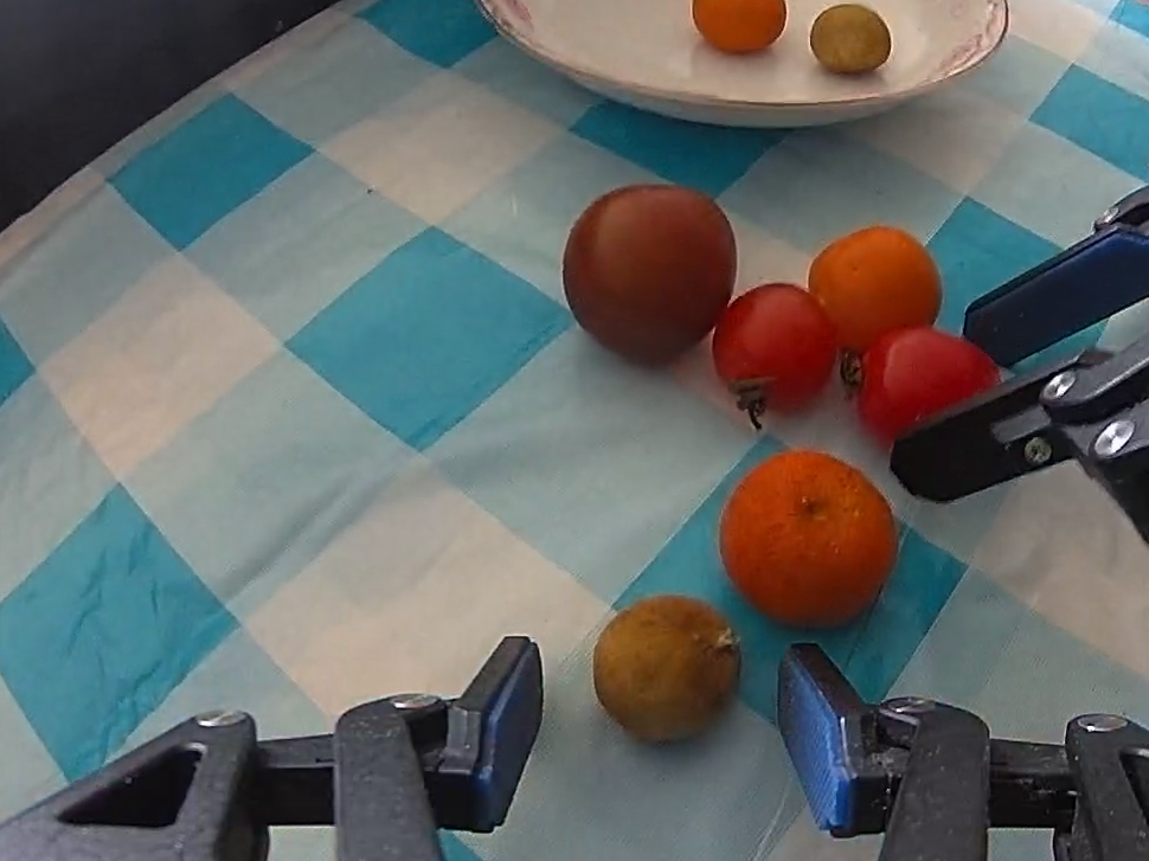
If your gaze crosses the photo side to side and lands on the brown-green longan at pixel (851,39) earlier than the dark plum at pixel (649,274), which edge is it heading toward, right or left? left
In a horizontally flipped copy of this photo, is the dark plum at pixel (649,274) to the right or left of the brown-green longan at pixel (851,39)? right
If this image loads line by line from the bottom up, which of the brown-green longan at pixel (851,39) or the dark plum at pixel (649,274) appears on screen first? the dark plum
